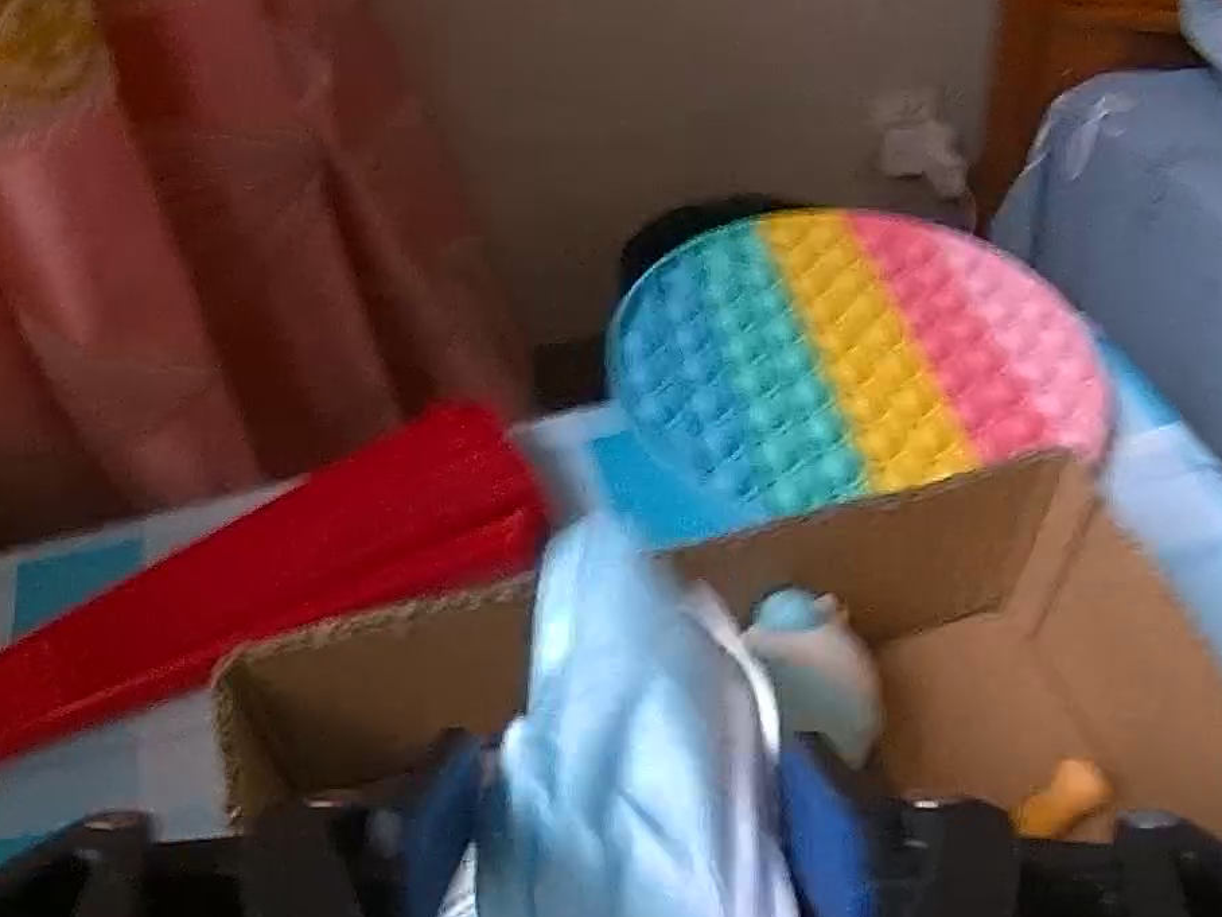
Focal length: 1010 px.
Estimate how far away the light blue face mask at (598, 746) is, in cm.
14.1
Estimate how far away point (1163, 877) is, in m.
0.078
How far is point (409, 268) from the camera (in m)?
0.657
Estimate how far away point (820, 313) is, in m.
0.393
